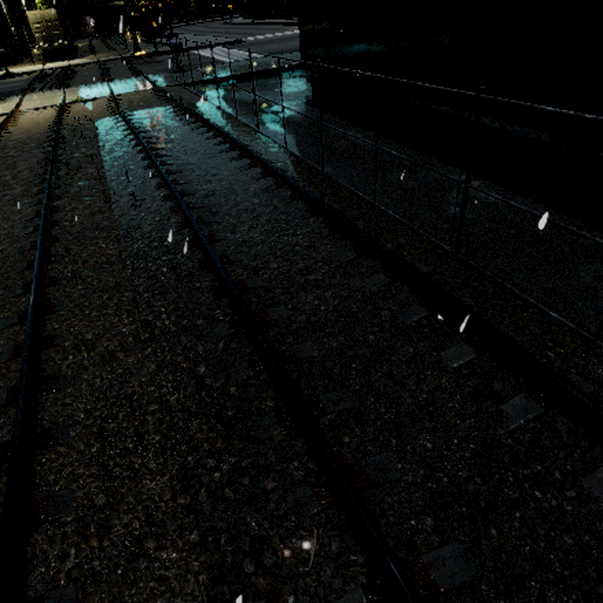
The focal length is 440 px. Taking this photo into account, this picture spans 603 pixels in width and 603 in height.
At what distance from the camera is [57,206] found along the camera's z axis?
27.6 ft

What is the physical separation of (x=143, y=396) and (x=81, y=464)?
35.1 inches

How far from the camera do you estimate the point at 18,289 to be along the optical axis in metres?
6.01

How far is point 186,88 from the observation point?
20324 millimetres

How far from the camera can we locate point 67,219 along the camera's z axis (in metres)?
8.02

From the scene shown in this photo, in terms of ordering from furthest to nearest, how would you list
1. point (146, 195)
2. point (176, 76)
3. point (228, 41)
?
point (228, 41) → point (176, 76) → point (146, 195)

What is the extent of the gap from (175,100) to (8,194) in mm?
8711

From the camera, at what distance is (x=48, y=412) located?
13.6ft

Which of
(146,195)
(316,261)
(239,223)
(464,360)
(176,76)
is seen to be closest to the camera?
(464,360)

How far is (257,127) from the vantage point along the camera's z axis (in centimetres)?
1236

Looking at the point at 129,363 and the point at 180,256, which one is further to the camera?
the point at 180,256

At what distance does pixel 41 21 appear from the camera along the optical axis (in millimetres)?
37553

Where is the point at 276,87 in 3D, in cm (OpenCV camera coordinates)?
(-120, -1011, 2036)

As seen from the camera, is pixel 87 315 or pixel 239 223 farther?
pixel 239 223

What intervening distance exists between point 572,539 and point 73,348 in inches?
193

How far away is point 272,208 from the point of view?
7.81 m

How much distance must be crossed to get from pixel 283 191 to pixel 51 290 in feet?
14.6

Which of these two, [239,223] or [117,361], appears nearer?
[117,361]

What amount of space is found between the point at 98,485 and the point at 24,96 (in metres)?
25.9

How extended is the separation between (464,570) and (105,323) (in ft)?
14.8

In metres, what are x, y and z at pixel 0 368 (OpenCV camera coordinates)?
(-3.37, 0.75, 4.71)

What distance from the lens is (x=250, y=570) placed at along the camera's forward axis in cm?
303

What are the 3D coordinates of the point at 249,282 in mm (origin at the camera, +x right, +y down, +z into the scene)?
(-707, -266, 5799)
